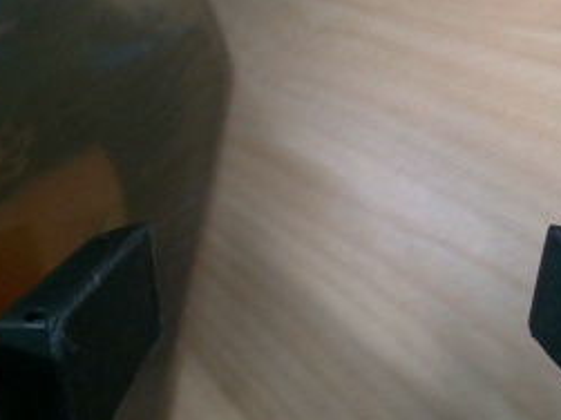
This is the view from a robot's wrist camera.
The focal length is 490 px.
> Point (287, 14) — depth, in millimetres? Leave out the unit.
212
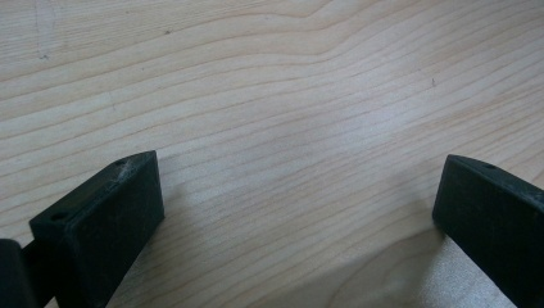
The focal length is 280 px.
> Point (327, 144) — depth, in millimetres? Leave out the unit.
109
